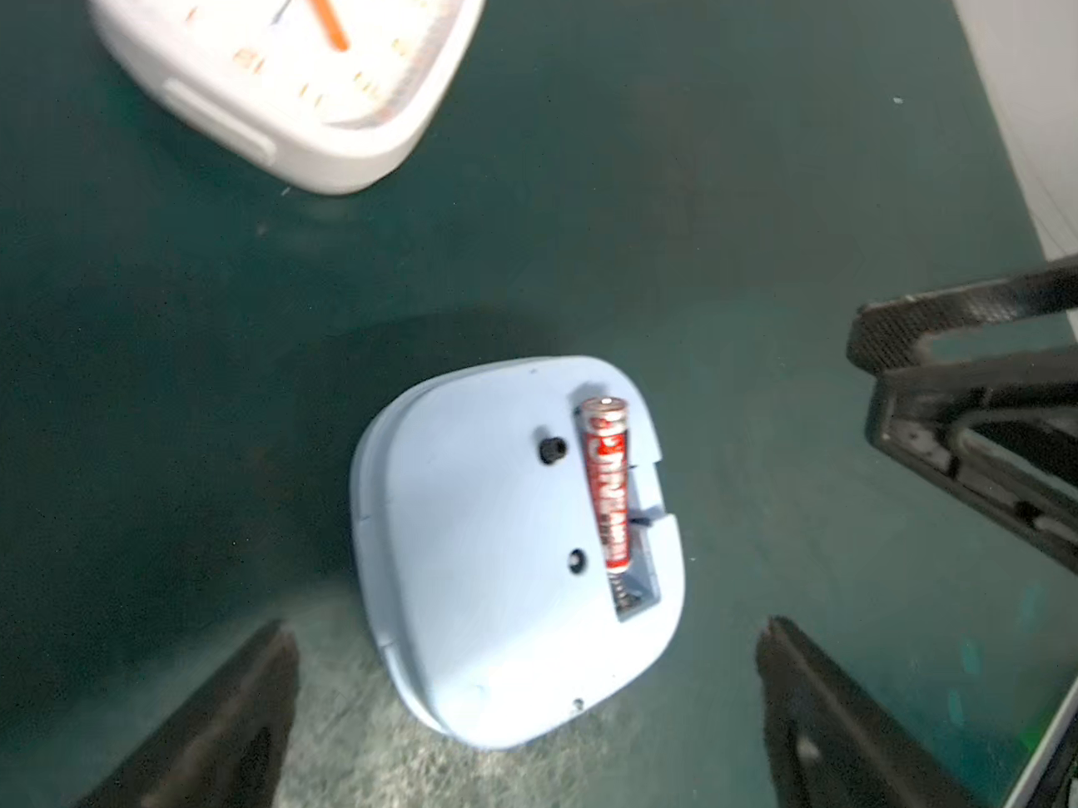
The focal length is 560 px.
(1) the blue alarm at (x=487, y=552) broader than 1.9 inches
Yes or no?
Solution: yes
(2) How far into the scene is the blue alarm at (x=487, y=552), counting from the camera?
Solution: Depth: 13.7 centimetres.
